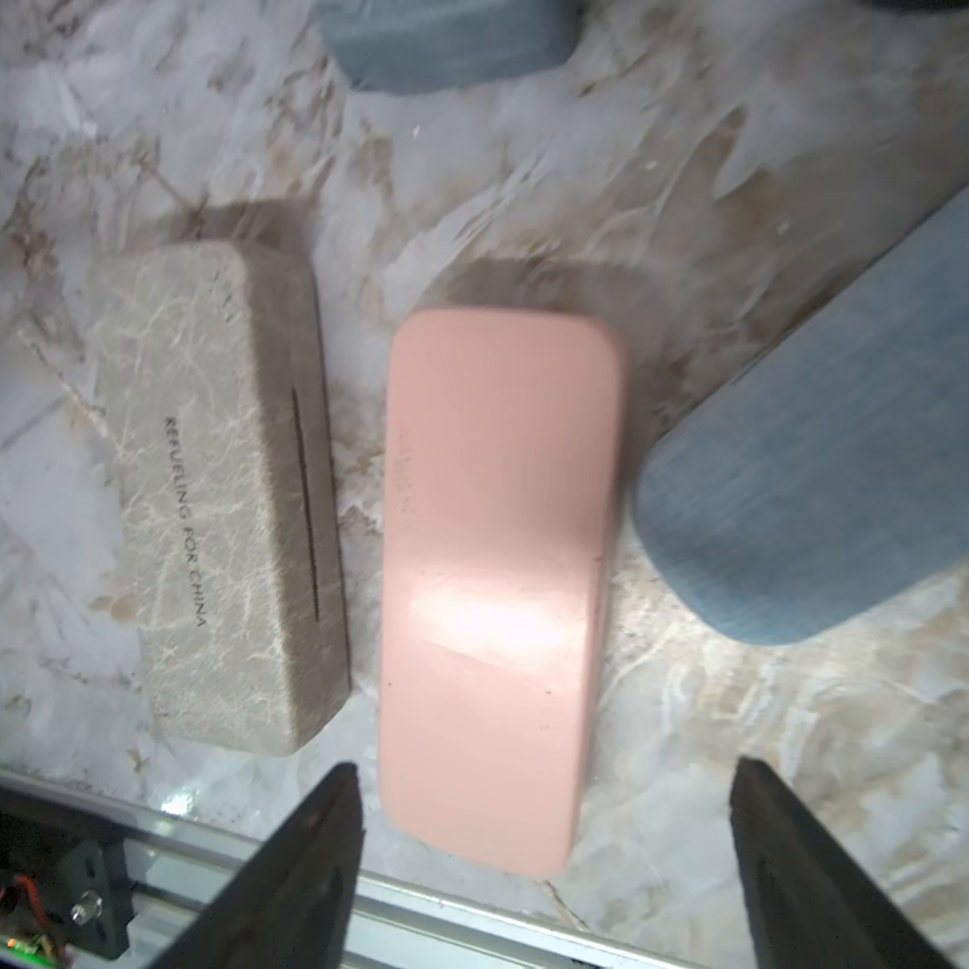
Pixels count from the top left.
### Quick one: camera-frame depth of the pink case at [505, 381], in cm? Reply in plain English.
Seen from the camera, the pink case at [505, 381] lies at a depth of 14.6 cm.

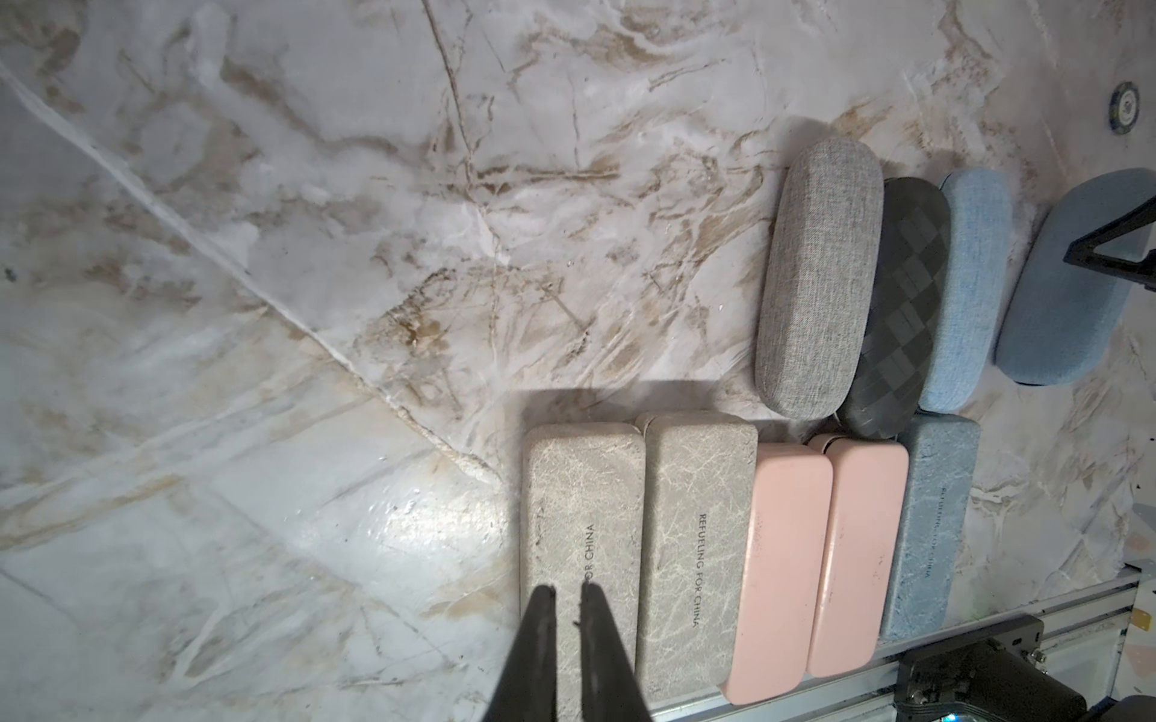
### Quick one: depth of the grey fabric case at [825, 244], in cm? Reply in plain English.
Seen from the camera, the grey fabric case at [825, 244] lies at a depth of 23.1 cm.

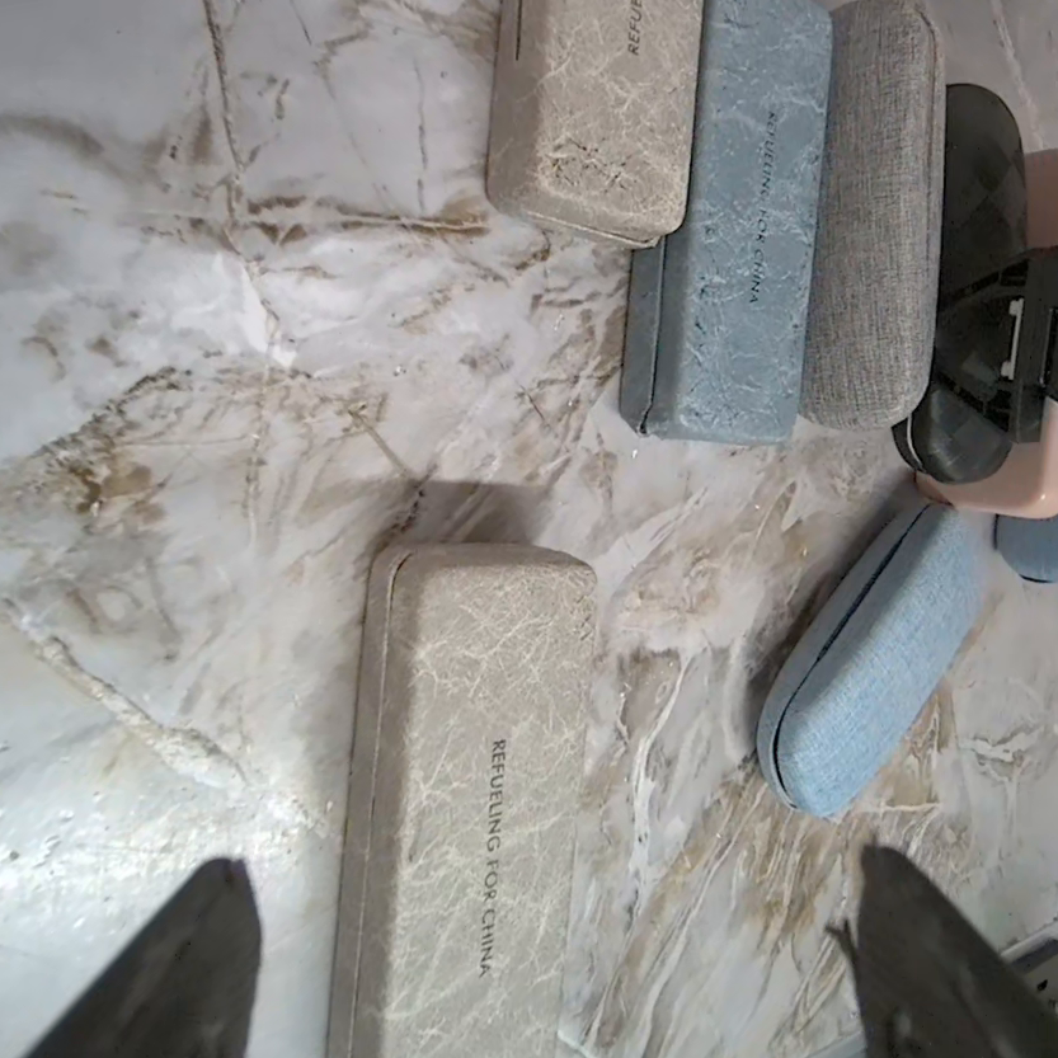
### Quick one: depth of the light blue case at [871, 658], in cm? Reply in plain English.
Seen from the camera, the light blue case at [871, 658] lies at a depth of 36.2 cm.

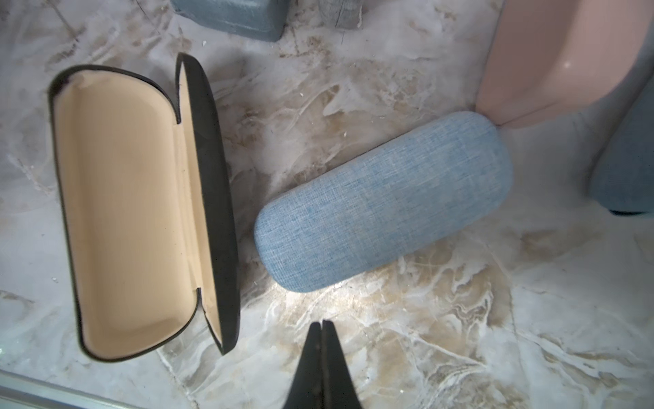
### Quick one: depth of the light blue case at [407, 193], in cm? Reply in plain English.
Seen from the camera, the light blue case at [407, 193] lies at a depth of 12.7 cm.

